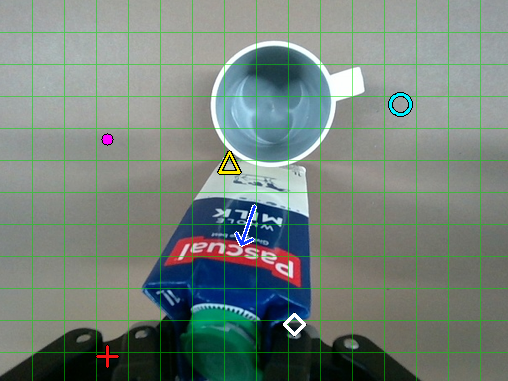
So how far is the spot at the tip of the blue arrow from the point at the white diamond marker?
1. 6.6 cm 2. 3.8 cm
2.

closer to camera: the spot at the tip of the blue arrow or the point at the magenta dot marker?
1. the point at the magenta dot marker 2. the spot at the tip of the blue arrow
2.

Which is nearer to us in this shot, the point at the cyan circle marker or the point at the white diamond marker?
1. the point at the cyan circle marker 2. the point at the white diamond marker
2.

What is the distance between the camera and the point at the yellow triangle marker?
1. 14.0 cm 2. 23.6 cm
2.

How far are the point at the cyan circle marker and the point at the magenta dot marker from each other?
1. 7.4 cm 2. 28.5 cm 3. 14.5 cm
2.

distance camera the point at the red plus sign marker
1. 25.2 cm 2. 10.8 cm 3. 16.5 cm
2.

